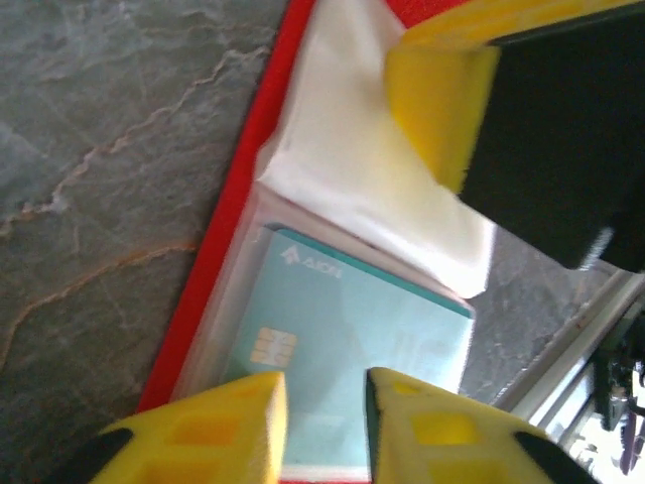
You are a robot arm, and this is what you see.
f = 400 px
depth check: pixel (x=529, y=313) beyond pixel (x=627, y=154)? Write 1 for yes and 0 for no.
1
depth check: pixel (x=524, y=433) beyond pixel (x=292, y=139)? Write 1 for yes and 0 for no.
0
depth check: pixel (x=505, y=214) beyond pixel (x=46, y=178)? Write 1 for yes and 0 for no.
1
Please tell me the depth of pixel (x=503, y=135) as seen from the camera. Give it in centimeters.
8.3
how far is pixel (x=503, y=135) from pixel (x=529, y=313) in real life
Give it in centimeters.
16.1
